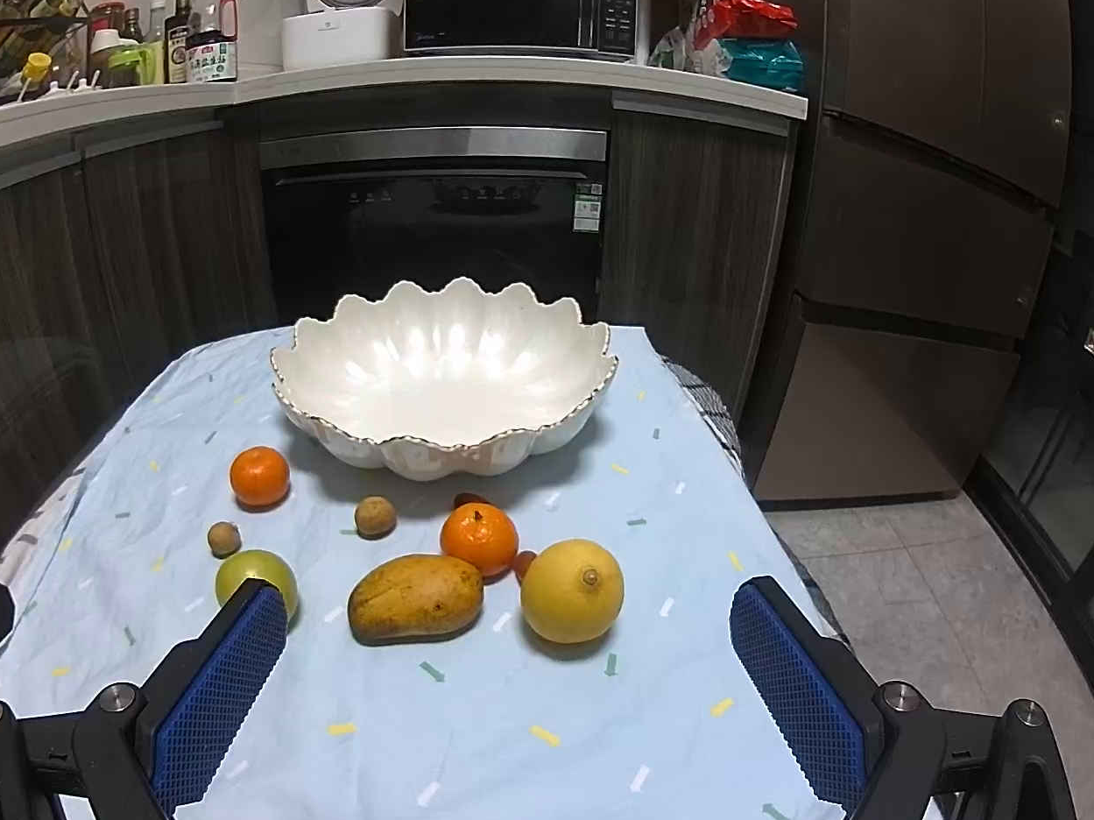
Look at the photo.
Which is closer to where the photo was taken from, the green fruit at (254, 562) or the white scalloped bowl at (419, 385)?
The green fruit
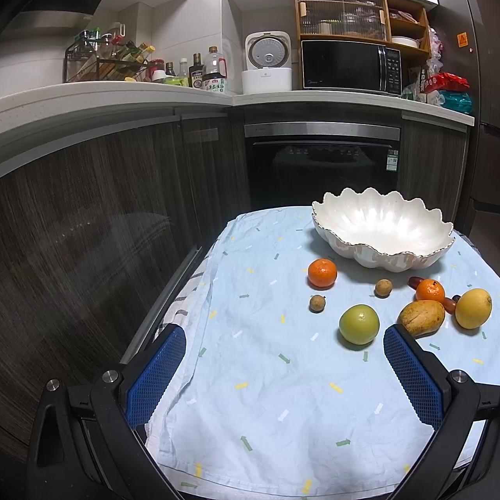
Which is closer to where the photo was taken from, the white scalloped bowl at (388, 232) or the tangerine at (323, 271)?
The tangerine
